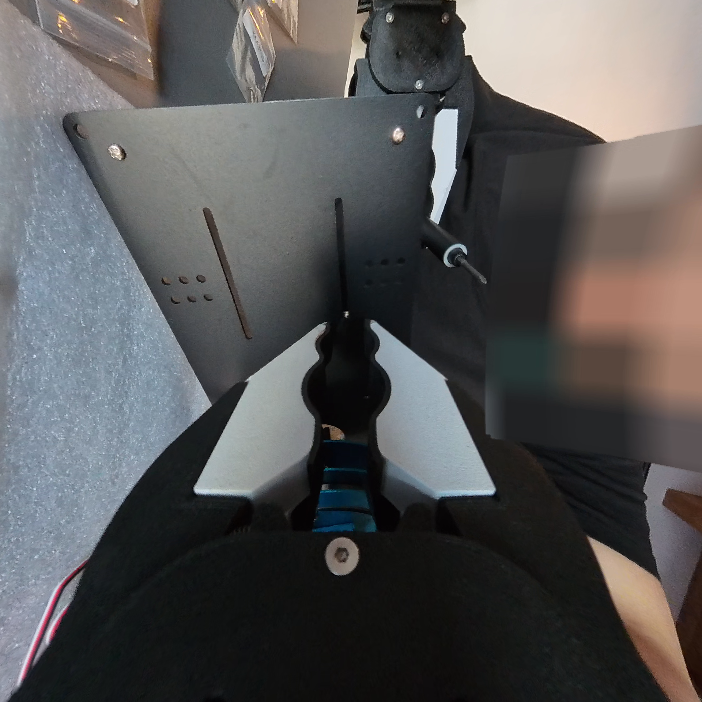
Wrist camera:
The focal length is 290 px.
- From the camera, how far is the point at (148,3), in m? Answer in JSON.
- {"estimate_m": 0.123}
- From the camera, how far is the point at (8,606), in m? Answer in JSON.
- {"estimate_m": 0.109}
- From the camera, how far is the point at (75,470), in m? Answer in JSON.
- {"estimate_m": 0.124}
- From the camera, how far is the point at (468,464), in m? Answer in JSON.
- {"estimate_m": 0.069}
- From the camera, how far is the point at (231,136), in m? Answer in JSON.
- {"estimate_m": 0.108}
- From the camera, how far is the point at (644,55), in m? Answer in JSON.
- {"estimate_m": 1.843}
